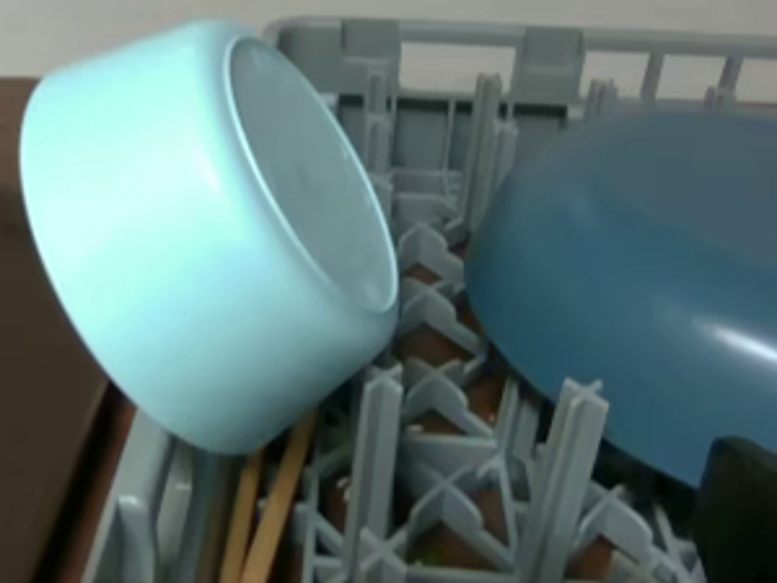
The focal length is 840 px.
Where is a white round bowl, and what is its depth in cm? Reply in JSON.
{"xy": [200, 195], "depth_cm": 18.6}
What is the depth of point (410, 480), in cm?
29.3
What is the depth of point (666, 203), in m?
0.269
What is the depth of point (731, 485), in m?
0.089
